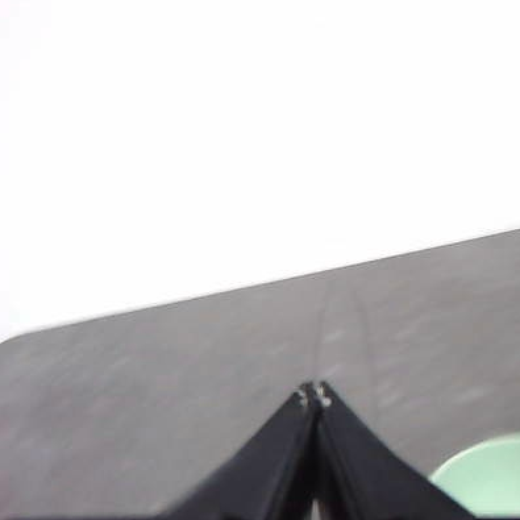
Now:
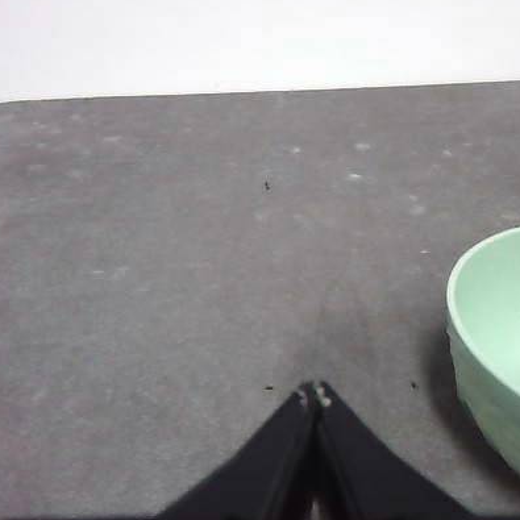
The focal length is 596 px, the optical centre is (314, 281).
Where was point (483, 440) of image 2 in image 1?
out of view
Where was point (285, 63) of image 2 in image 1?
[256, 262]
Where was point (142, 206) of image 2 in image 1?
[157, 433]
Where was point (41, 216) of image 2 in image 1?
[74, 459]
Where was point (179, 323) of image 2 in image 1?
out of view
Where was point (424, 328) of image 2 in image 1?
out of view
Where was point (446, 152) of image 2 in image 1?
[402, 332]
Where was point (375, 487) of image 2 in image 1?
on the gripper
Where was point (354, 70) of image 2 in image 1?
[315, 257]
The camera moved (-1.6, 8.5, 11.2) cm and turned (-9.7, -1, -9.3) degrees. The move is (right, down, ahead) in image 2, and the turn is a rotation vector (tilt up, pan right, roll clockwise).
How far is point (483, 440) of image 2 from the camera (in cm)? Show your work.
Same point in image 1: out of view, so can't triangulate
Depth by eye ~ 28.2 cm
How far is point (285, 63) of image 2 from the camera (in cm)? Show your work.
Same point in image 1: (256, 262)
Lens distortion: small
With the camera's turn undone = (256, 262) rotated by (9.7, 1, 9.3) degrees = (278, 151)
Parallax in y = 151 - 63 = 88 px
Pixels from centre = 151 - 281 = -130 px
Depth = (focal length * move down - pixels from centre * move ahead) / parallax = (596 * 8.5 - (-130) * 11.2) / 88 = (5066 - (-1456)) / 88 = 6522 / 88 = 74.1 cm
